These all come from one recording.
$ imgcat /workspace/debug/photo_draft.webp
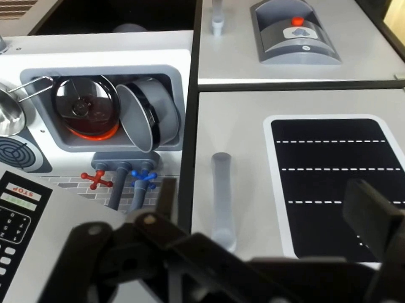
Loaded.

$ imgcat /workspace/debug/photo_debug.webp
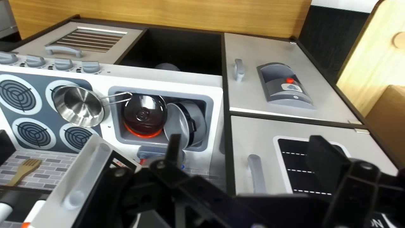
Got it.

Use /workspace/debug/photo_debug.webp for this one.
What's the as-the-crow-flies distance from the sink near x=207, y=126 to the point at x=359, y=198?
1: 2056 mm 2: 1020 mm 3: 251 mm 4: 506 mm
4: 506 mm
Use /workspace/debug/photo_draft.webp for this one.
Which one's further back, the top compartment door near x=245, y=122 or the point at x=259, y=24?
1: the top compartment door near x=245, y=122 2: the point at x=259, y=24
2: the point at x=259, y=24
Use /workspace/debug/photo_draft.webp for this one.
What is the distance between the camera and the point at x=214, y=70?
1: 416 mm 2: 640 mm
1: 416 mm
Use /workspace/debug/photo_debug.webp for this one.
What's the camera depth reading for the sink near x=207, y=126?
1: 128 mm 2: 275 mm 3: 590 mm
3: 590 mm
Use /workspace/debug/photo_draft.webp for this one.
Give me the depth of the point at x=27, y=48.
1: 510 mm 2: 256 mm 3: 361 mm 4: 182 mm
1: 510 mm
